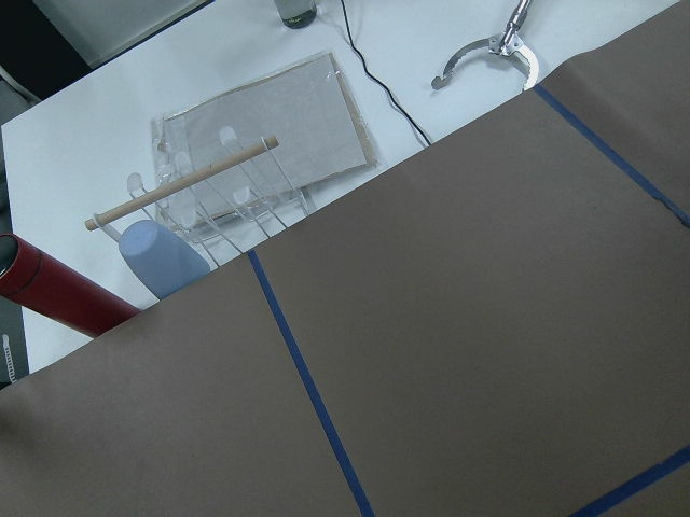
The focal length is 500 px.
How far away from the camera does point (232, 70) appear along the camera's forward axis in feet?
3.076

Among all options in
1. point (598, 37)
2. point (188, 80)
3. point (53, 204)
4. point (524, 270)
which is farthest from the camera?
point (188, 80)

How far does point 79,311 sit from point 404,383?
39.7 centimetres

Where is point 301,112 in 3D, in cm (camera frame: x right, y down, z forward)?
(-7.3, -24.7, 83.1)

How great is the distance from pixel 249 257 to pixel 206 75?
511mm

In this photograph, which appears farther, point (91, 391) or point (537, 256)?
point (91, 391)

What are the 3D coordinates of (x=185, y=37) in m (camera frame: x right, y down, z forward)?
(-0.326, -0.459, 1.023)

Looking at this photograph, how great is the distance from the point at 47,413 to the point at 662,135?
0.756m

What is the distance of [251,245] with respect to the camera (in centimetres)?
74.2

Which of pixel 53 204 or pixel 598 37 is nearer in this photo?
pixel 598 37

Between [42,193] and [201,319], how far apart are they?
1.786 ft

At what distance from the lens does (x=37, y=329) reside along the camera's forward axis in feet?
2.562

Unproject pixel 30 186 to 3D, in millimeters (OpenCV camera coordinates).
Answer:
(-587, -139, 933)

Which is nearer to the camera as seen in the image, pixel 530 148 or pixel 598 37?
pixel 530 148

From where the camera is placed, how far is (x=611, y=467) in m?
0.413

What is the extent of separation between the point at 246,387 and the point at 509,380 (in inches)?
10.48

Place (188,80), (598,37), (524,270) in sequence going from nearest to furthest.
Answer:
(524,270)
(598,37)
(188,80)

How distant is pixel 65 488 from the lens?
1.745 feet

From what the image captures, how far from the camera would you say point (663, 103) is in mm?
556

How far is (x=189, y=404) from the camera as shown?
1.769 feet

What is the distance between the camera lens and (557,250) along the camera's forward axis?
0.510 m

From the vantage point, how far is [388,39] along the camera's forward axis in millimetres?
872

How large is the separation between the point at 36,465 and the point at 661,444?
0.625 m
